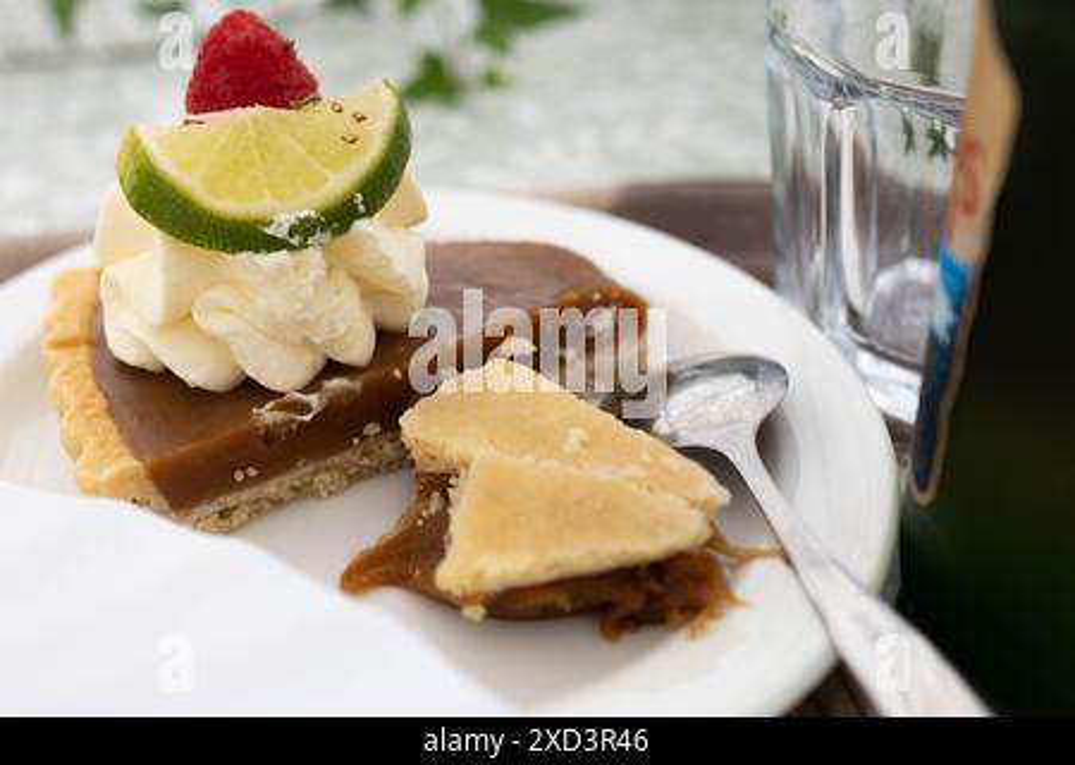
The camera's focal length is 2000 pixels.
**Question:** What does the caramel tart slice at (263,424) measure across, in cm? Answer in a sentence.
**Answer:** The real width of the caramel tart slice at (263,424) is roughly 5.8 cm.

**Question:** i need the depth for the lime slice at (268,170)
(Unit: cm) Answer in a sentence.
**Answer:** Measured from the camera, the lime slice at (268,170) is 37.0 cm away.

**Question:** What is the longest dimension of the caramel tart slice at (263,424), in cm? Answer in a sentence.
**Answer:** Based on the photo, the length of the caramel tart slice at (263,424) is estimated at 11.2 cm.

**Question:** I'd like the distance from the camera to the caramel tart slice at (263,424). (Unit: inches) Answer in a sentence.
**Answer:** Relative to the camera, the caramel tart slice at (263,424) sits at a depth of 14.9 in.

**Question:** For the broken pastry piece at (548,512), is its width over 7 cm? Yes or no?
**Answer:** no

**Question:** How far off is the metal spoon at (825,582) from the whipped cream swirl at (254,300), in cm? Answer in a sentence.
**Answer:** A string stretched from the whipped cream swirl at (254,300) to the metal spoon at (825,582) would measure 12.3 cm.

